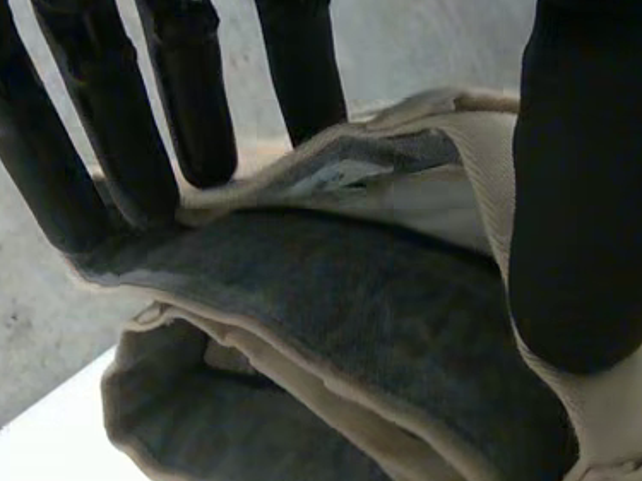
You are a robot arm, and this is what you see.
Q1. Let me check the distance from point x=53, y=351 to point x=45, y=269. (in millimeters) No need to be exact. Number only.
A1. 81

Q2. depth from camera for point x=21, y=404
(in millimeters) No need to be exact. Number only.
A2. 599

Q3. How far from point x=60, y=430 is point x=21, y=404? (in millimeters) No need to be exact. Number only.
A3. 153

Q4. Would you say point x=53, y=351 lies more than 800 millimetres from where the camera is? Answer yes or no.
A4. No.

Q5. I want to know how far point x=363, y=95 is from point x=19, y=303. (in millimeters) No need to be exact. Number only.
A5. 652

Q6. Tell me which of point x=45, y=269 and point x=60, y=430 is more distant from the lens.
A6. point x=45, y=269

